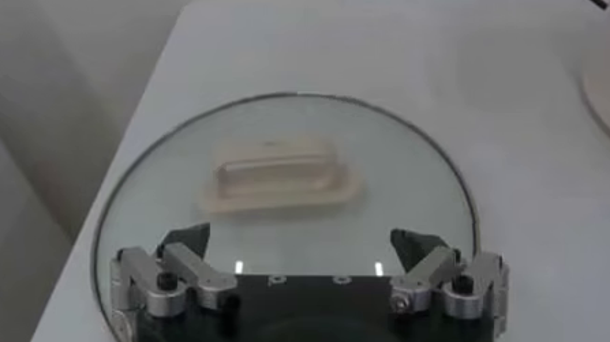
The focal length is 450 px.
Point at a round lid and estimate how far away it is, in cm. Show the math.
Location: (305, 205)
Edges: (104, 213), (454, 169)
Size in pixels = √((454 − 104)² + (213 − 169)²) = 353 px
Real size ≈ 27.7 cm
Distance from the camera = focal length × real size / size in pixels = 450 × 27.7 / 353 = 35.3 cm
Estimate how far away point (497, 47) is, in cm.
48.8
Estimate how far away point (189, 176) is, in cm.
37.3
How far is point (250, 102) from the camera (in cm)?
44.3
